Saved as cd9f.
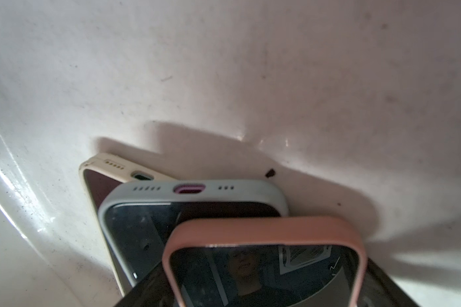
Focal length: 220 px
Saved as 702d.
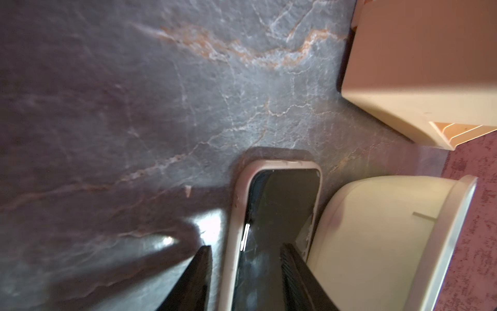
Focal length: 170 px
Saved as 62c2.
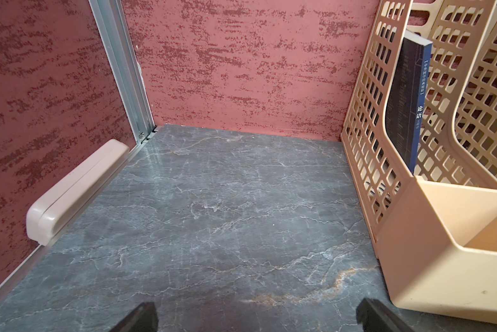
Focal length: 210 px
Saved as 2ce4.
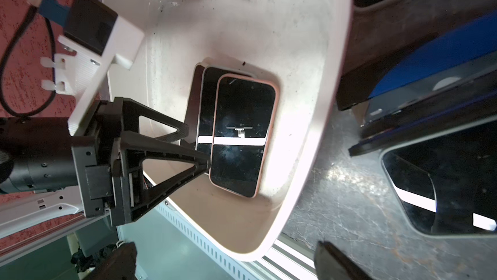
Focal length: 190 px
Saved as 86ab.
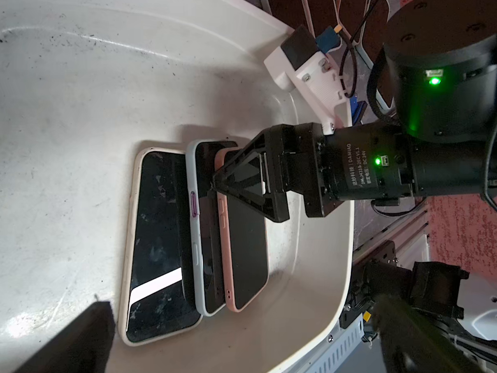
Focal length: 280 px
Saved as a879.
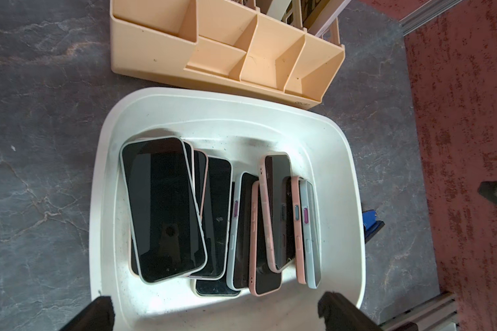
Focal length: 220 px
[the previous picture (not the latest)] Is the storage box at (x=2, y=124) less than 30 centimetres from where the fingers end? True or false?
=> True
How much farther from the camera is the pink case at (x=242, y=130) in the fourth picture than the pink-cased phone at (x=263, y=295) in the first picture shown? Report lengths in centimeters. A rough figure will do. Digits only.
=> 15
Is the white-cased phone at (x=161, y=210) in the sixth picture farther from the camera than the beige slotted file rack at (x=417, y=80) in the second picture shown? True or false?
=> True
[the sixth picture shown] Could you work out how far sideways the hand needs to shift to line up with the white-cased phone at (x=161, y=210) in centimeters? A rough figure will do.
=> left 6
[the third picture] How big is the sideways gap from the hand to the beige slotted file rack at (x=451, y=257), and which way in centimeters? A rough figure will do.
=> right 13
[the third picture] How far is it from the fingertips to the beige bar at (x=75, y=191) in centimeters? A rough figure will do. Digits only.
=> 30
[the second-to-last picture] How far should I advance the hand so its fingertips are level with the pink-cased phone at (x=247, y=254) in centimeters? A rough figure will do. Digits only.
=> 15
